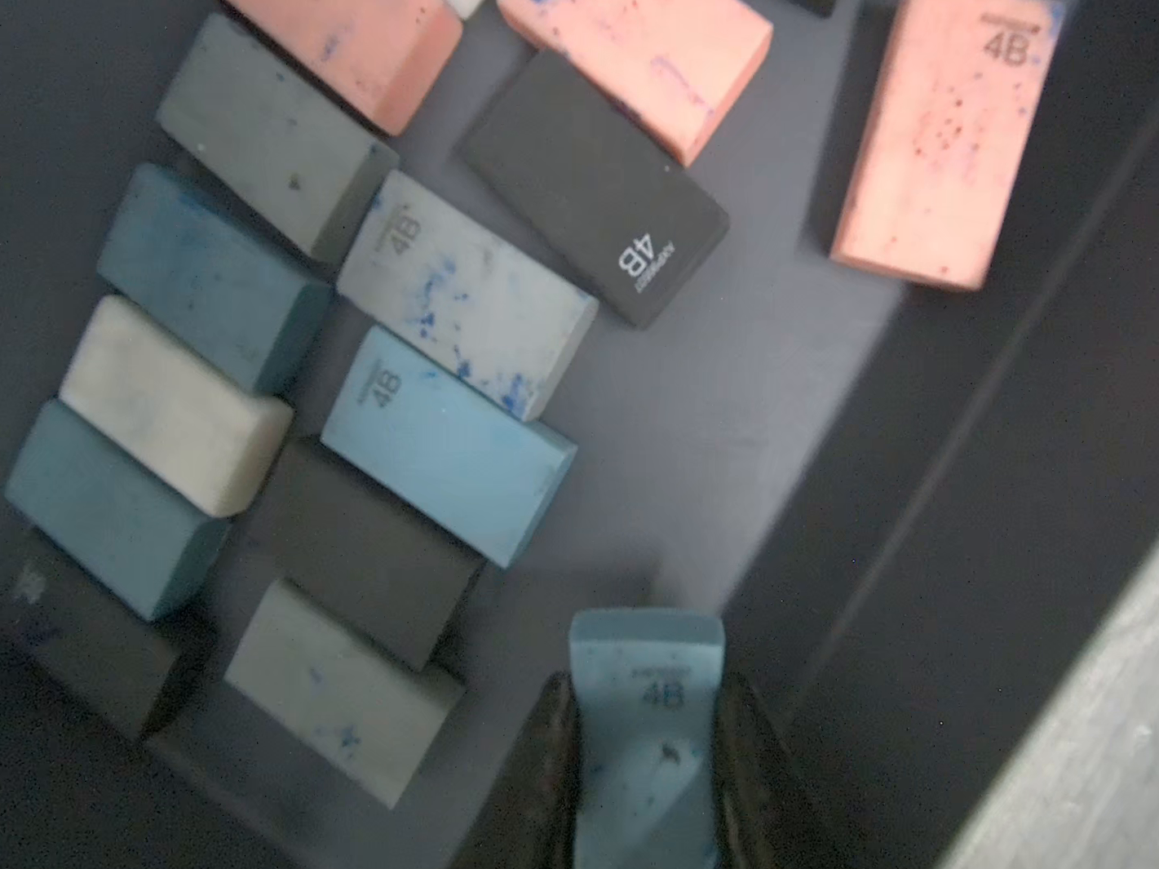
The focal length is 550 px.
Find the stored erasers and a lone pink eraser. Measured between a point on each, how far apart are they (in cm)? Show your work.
Stored erasers: at (383, 284), depth ~ 10.3 cm
Lone pink eraser: at (935, 132), depth ~ 9.3 cm
Gap across the image ~ 10.0 cm
Depth gap = 10.3 - 9.3 = 1.0 cm
Total distance = sqrt(gap across the image**2 + depth gap**2) = sqrt(10.0**2 + 1.0**2) = 10.0 cm
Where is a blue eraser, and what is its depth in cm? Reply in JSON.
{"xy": [638, 775], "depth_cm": 8.5}
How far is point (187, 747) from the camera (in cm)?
12.8
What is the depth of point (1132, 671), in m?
0.10
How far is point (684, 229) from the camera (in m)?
0.10
